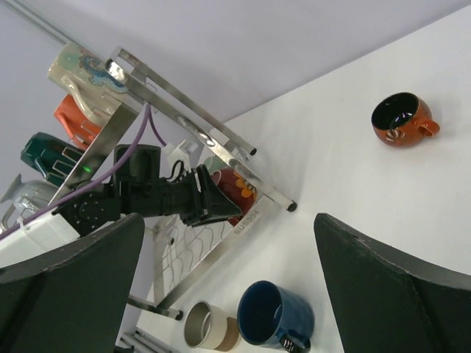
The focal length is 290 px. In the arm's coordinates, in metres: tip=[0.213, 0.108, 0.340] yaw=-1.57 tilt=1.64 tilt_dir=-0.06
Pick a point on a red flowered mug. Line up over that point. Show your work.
Red flowered mug: pixel (234, 187)
Where the gripper would land: (445, 348)
Offset right in the picture ≈ -0.219 m
Offset up in the picture ≈ 0.319 m
Picture right, in the arm's axes = (cos(yaw), sin(yaw)) = (cos(-1.57), sin(-1.57)) = (0.001, -1.000)
Picture up, in the arm's axes = (-sin(yaw), cos(yaw)) = (1.000, 0.001)
Move = offset right × picture right + offset up × picture up = -0.219 × (0.001, -1.000) + 0.319 × (1.000, 0.001) = (0.319, 0.219) m
Goal = tip + move = (0.213, 0.108) + (0.319, 0.219) = (0.532, 0.327) m
Length of the move = √(0.319² + 0.219²) = 0.387 m
Lined up before moving (within 0.02 m)? 0.387 ≥ 0.02, so no
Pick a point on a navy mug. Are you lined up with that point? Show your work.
Navy mug: pixel (275, 312)
Where the gripper would land: (445, 348)
Offset right in the picture ≈ -0.218 m
Offset up in the picture ≈ 0.091 m
Picture right, in the arm's axes = (cos(yaw), sin(yaw)) = (cos(-1.57), sin(-1.57)) = (0.001, -1.000)
Picture up, in the arm's axes = (-sin(yaw), cos(yaw)) = (1.000, 0.001)
Move = offset right × picture right + offset up × picture up = -0.218 × (0.001, -1.000) + 0.091 × (1.000, 0.001) = (0.091, 0.218) m
Goal = tip + move = (0.213, 0.108) + (0.091, 0.218) = (0.304, 0.326) m
Length of the move = √(0.091² + 0.218²) = 0.236 m
Lined up (within 0.02 m)? 0.236 ≥ 0.02, so no
